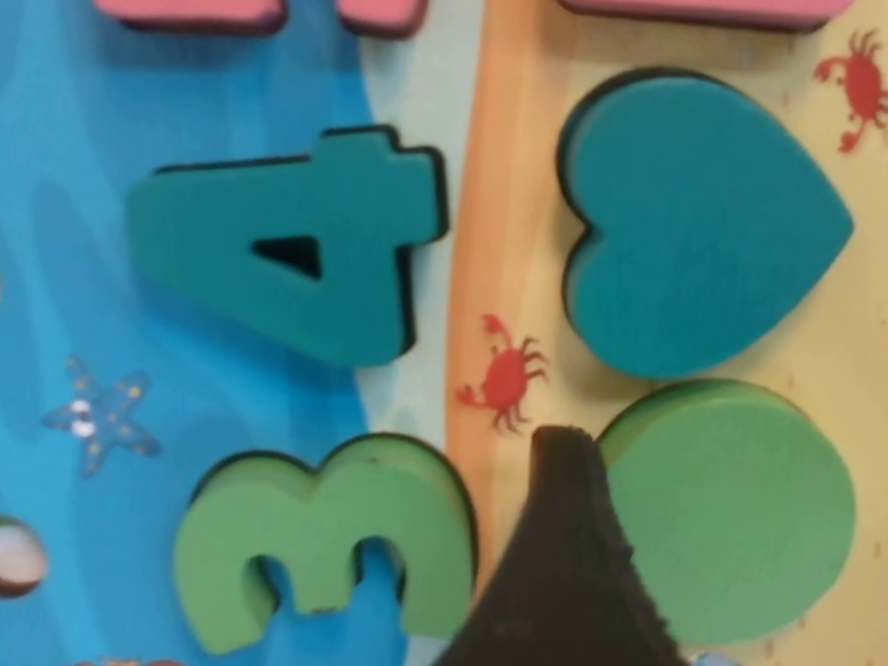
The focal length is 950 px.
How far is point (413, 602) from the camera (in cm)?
12.4
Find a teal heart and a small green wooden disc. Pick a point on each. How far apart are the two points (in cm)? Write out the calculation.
Teal heart: at (715, 221), depth: about 11.5 cm
Small green wooden disc: at (732, 493), depth: about 12.1 cm
Gap across the image: about 3.4 cm
Depth gap = 12.1 - 11.5 = 0.6 cm
Total distance = sqrt(gap across the image^2 + depth gap^2) = sqrt(3.4^2 + 0.6^2) = 3.5 cm
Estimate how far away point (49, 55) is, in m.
0.119
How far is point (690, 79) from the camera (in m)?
0.112
